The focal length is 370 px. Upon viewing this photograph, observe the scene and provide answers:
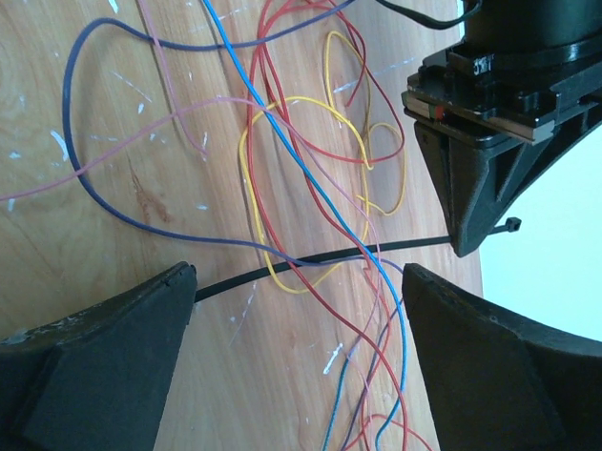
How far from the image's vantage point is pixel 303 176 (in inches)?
8.59

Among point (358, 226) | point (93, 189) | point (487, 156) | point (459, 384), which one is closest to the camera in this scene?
point (459, 384)

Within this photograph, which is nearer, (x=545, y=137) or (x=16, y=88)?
(x=16, y=88)

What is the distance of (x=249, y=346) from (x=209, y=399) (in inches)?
1.18

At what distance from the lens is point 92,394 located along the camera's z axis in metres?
0.079

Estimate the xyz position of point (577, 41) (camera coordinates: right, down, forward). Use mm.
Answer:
(104, -69, 138)

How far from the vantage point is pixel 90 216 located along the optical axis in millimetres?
124

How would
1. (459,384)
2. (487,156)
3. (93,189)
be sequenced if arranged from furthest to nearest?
(487,156), (93,189), (459,384)

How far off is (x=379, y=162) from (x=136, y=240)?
0.691 feet

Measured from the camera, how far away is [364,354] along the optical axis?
27.6 cm

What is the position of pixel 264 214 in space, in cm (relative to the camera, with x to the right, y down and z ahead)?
(-1.9, -0.6, 19.0)

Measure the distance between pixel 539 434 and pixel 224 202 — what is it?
0.138m

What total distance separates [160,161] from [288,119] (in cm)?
8.3

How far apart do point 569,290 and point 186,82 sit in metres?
0.602

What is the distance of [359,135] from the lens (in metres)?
0.262

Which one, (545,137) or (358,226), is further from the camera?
(358,226)

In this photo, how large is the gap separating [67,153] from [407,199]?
0.286 meters

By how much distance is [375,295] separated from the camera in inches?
11.47

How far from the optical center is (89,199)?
0.124 m

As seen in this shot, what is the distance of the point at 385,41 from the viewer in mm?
310

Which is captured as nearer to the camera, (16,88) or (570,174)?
(16,88)

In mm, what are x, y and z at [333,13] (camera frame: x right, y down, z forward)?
(22, -141, 244)

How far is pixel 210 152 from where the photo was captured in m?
0.164
